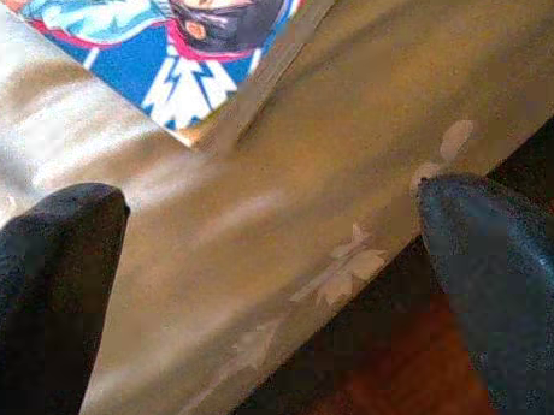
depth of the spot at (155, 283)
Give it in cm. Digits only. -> 18.8
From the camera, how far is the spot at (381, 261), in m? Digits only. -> 0.226
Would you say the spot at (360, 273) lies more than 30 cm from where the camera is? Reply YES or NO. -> NO
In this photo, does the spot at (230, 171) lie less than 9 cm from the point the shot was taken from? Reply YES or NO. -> NO
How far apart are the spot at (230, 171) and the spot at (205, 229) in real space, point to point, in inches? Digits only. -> 1.0
